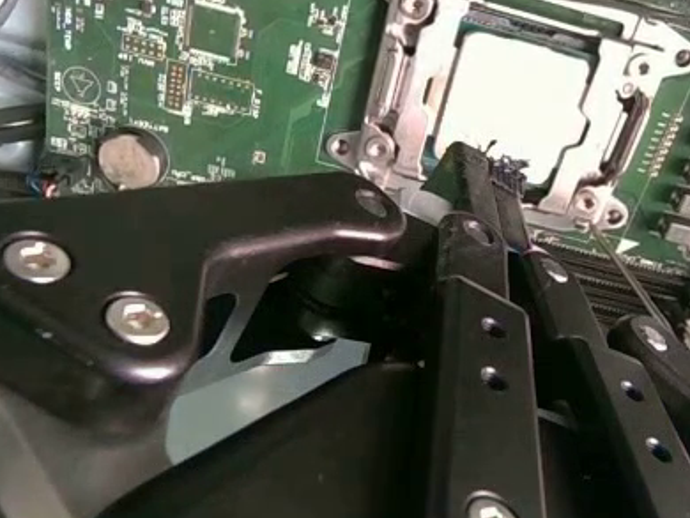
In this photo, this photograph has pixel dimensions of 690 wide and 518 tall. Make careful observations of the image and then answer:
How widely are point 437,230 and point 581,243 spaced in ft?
0.43

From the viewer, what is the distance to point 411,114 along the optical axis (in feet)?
0.70

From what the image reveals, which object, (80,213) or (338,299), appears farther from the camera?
(338,299)

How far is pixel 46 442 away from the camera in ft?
0.24

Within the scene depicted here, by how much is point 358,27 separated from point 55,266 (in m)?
0.15

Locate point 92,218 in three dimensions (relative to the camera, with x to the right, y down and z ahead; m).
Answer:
(-0.029, -0.005, 0.086)

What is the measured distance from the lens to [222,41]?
0.22 metres

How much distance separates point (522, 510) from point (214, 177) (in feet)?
0.63

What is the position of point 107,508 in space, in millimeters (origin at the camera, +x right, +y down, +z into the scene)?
(-21, 22, 67)

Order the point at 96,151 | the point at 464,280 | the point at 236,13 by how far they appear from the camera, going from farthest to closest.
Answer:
the point at 96,151 → the point at 236,13 → the point at 464,280

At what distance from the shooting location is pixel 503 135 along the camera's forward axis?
0.21m

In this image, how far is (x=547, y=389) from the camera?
0.332 feet

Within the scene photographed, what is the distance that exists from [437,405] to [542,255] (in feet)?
0.19

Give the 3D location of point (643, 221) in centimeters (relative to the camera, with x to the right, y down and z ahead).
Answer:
(10.1, -1.2, 22.7)

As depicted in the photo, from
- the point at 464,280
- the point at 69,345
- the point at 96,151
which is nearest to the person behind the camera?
the point at 69,345

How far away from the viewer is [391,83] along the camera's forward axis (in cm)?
20.9

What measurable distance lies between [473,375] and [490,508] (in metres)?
0.02

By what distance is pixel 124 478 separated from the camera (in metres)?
0.07

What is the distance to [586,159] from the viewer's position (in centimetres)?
21.1

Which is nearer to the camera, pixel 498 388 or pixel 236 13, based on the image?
pixel 498 388

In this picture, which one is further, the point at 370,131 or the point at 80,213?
the point at 370,131

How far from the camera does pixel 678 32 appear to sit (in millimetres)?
193
